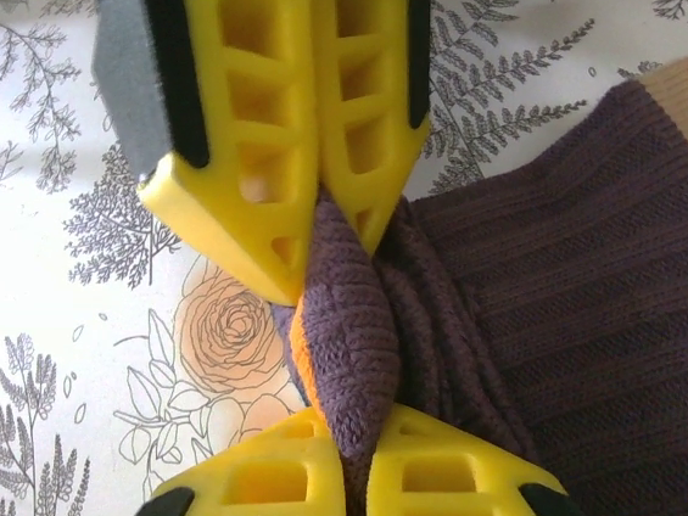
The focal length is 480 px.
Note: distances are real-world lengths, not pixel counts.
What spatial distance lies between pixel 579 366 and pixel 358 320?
0.170 ft

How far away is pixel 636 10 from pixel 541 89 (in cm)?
3.6

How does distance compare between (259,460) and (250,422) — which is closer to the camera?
(259,460)

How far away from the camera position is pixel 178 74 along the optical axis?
67 mm

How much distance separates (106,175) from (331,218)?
0.387ft

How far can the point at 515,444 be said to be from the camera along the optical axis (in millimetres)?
89

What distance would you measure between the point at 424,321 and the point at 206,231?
0.045m

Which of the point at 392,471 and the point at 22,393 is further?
the point at 22,393

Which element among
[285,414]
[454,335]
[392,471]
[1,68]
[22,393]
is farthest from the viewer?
[1,68]

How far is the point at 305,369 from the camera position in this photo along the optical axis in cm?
8.2

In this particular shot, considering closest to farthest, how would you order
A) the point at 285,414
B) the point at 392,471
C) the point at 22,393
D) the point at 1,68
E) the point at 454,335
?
the point at 392,471
the point at 454,335
the point at 285,414
the point at 22,393
the point at 1,68

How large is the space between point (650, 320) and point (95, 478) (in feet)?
0.470

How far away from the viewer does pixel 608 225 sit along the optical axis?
10.9 cm

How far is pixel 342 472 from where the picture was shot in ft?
0.224

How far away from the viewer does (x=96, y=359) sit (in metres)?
0.142

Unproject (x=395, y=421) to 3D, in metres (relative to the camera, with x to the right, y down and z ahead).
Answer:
(0.009, 0.029, 0.083)

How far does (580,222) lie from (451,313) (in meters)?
0.040

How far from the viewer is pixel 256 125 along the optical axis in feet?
0.249

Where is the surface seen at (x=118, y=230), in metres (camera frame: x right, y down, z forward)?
(-0.075, -0.009, 0.158)

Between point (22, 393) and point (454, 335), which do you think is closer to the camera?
point (454, 335)

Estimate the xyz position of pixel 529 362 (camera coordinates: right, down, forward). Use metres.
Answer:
(0.040, 0.022, 0.102)

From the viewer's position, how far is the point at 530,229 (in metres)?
0.113

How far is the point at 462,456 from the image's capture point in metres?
0.071
